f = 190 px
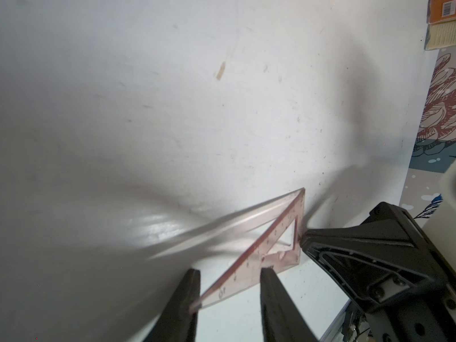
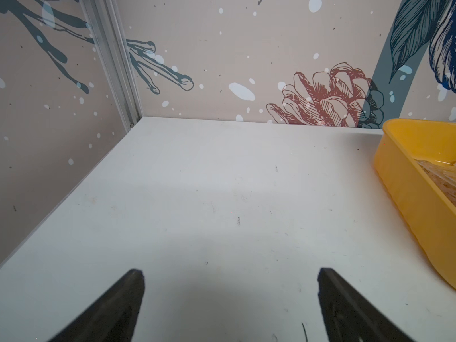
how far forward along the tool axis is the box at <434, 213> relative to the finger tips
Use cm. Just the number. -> 8.8
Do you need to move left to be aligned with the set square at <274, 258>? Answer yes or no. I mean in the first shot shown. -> No.
